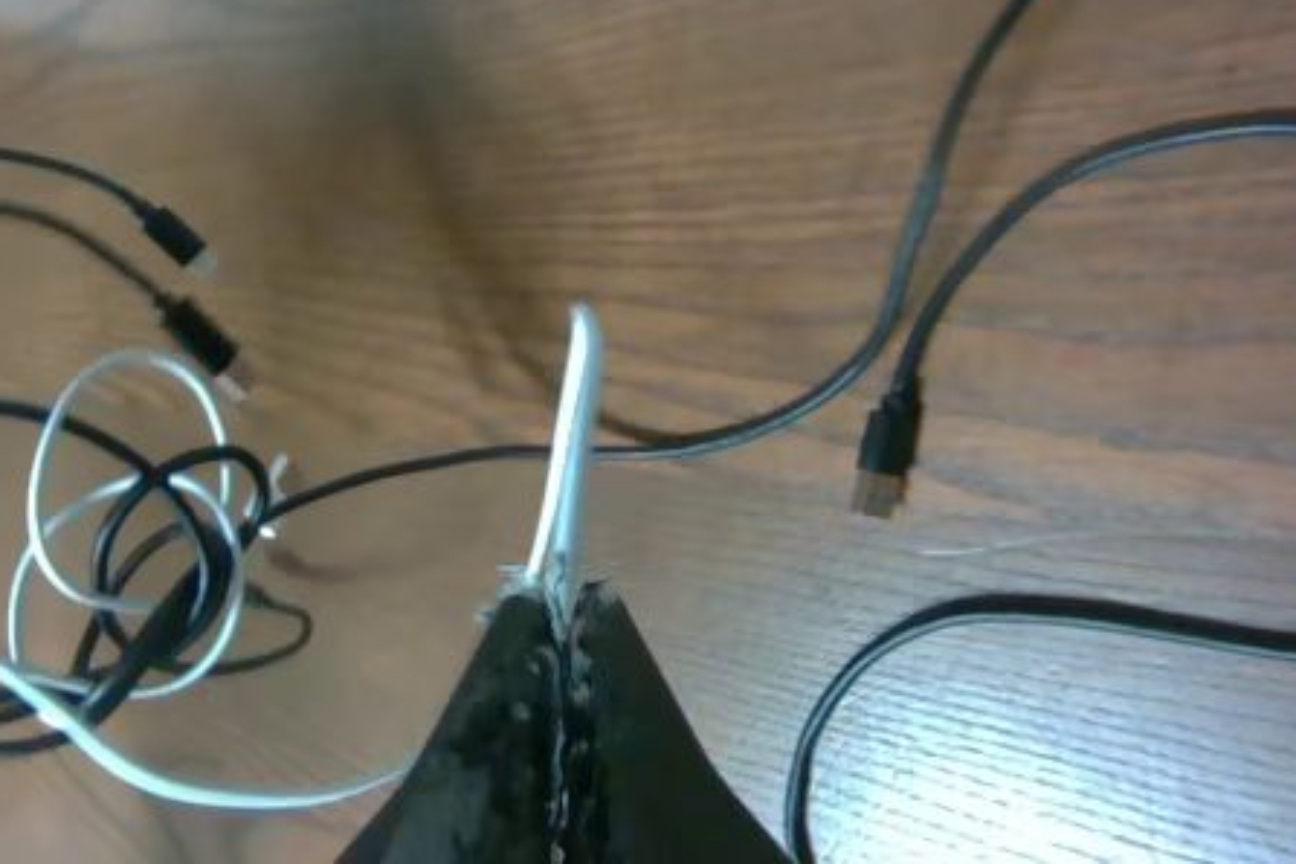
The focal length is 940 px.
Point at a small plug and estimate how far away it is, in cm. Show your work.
Pixel: (885, 453)
Opposite edges: (877, 517), (898, 391)
Size in the image = sqrt((898 - 877)**2 + (517 - 391)**2) = 128 px
Actual size ~ 3.7 cm
Depth = focal length * actual size / size in the image = 940 * 3.7 / 128 = 27.2 cm
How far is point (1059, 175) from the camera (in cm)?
24.5
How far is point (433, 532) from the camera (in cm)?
39.5
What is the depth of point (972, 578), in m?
0.255
